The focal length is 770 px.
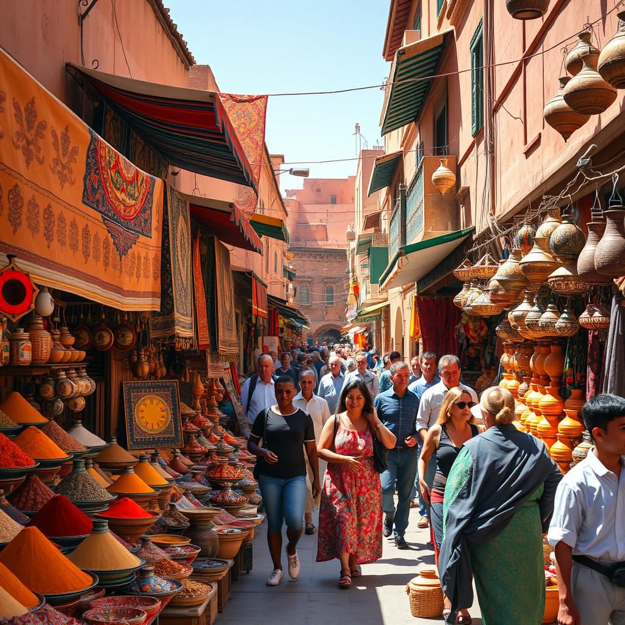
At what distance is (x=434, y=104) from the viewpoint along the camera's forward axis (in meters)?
12.8

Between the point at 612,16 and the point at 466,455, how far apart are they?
276 cm

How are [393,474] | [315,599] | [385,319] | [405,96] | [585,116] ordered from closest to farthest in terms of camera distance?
[585,116] < [315,599] < [393,474] < [405,96] < [385,319]

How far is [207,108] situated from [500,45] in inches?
171

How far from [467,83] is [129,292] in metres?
6.41

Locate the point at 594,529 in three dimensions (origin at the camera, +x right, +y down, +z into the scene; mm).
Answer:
(1167, 899, 3193)

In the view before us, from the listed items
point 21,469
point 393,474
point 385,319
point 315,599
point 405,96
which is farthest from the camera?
point 385,319

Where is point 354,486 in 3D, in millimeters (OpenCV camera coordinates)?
(322, 1339, 5941)

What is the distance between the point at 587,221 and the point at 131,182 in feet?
10.7

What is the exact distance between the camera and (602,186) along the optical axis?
16.9 ft

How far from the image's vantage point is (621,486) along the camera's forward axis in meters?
3.23

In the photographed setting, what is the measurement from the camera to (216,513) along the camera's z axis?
219 inches

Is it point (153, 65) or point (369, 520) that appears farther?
point (153, 65)

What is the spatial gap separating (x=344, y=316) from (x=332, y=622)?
53909mm

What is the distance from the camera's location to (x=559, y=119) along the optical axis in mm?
4602

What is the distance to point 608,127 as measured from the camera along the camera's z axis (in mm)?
4410

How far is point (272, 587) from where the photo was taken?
586 centimetres

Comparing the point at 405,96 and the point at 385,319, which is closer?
the point at 405,96

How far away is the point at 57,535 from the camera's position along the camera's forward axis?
365 cm

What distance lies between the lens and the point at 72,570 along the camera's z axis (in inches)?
128

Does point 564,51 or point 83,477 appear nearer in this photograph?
point 83,477

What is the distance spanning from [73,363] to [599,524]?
10.7ft

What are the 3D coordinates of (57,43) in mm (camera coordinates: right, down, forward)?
(-1661, -1748, 5012)
